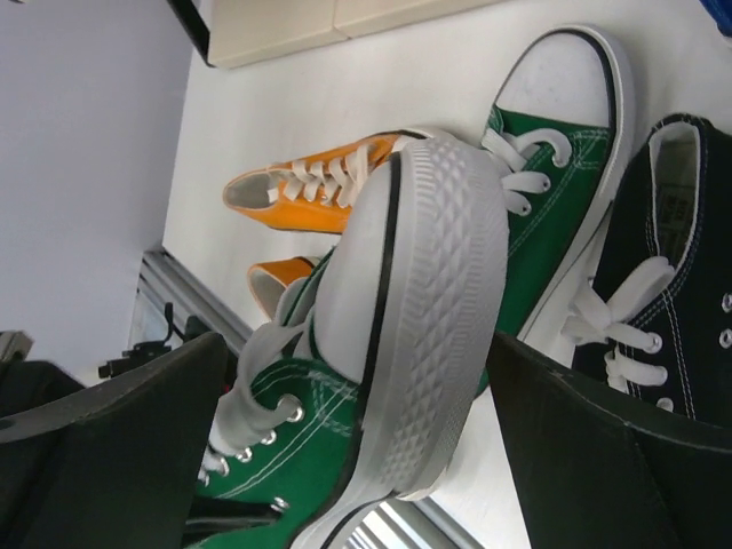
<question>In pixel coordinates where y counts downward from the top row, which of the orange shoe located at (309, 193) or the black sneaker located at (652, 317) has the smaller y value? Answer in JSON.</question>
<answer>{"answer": "the orange shoe"}</answer>
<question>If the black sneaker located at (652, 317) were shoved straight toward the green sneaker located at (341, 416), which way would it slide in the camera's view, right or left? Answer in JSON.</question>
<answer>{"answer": "left"}</answer>
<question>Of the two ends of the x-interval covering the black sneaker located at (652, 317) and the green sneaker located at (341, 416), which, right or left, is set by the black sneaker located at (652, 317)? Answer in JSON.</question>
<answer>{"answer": "right"}</answer>
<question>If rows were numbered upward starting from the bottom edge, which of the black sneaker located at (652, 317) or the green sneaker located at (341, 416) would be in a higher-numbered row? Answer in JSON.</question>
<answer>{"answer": "the black sneaker"}</answer>
